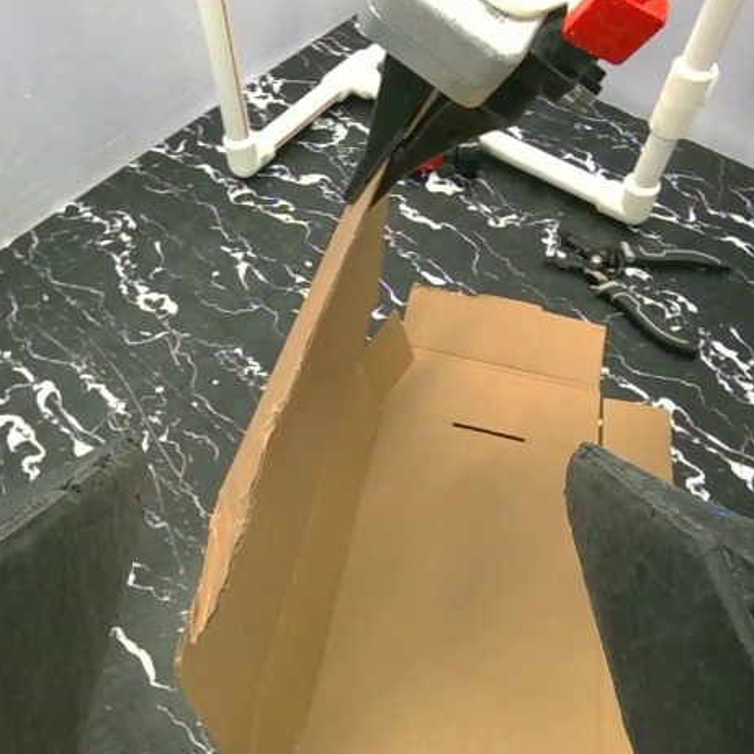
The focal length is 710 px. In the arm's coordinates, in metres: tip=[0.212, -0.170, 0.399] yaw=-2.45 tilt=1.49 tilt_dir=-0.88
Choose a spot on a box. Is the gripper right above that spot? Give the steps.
Box: at (390, 635)
Where the gripper would land: (362, 727)
Gap right in the picture ≈ 0.018 m
Gap up in the picture ≈ 0.058 m
Picture right, in the arm's axes = (cos(yaw), sin(yaw)) = (cos(-2.45), sin(-2.45)) = (-0.770, -0.638)
Picture up, in the arm's axes = (-sin(yaw), cos(yaw)) = (0.638, -0.770)
Move = gap right × picture right + gap up × picture up = 0.018 × (-0.770, -0.638) + 0.058 × (0.638, -0.770) = (0.023, -0.056) m
Goal = tip + move = (0.212, -0.170) + (0.023, -0.056) = (0.235, -0.226) m
Length of the move = √(0.023² + (-0.056)²) = 0.061 m
Lined up (within 0.02 m)? 0.061 ≥ 0.02, so no
